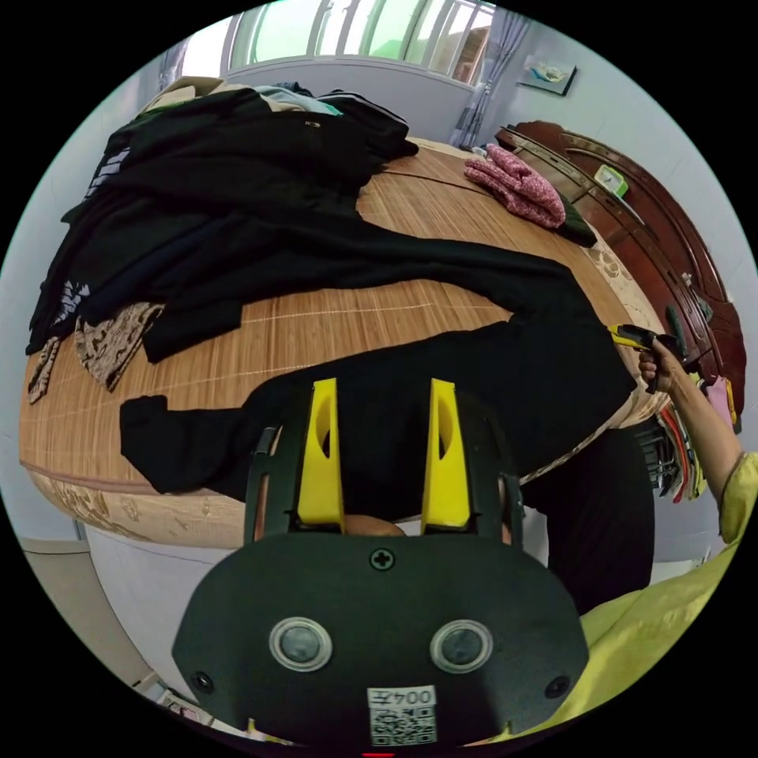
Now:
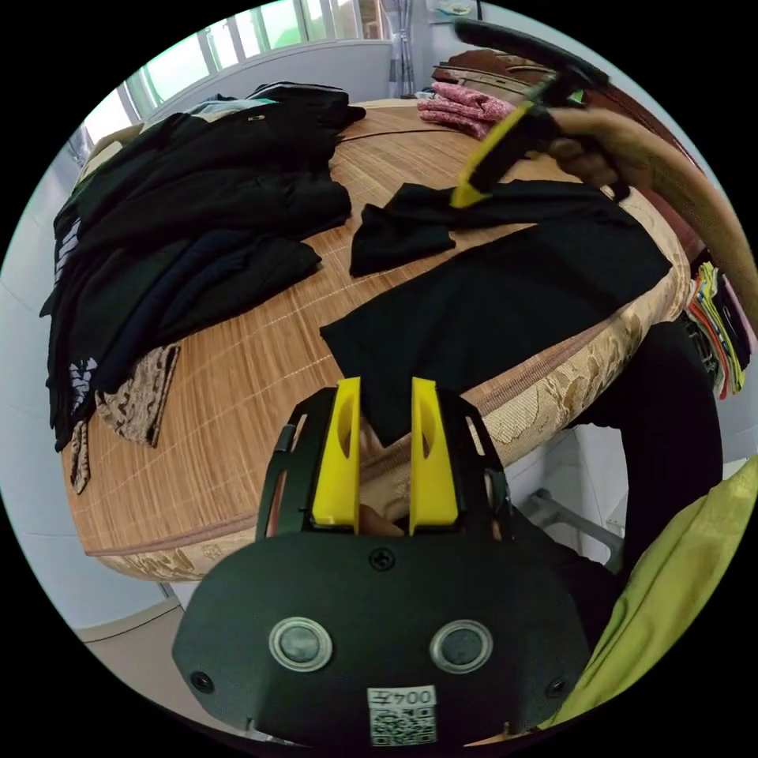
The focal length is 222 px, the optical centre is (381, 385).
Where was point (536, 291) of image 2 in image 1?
[497, 367]
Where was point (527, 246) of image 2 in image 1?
[506, 323]
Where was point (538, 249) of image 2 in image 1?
[517, 328]
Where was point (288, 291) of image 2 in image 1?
[273, 298]
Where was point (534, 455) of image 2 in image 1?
hidden
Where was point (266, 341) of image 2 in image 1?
[237, 336]
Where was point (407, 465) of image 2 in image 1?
hidden
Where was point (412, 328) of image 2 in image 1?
[365, 369]
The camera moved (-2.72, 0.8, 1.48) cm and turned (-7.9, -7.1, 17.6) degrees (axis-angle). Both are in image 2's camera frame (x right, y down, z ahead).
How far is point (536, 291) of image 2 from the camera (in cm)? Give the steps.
Same point in image 1: (497, 367)
Lens distortion: too large to triangulate
Estimated depth ≈ 20.6 cm
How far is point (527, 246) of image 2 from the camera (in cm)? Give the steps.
Same point in image 1: (506, 323)
Lens distortion: too large to triangulate
Estimated depth ≈ 22.8 cm
